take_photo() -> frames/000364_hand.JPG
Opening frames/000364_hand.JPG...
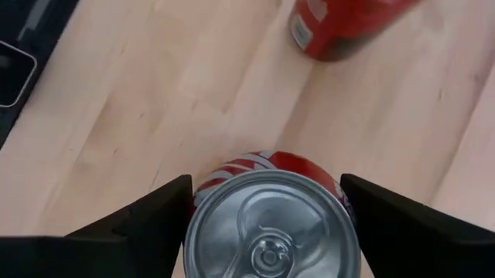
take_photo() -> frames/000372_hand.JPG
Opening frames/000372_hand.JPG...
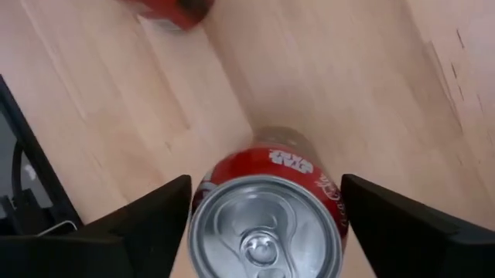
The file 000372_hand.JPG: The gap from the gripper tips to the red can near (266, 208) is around twenty-seven millimetres.
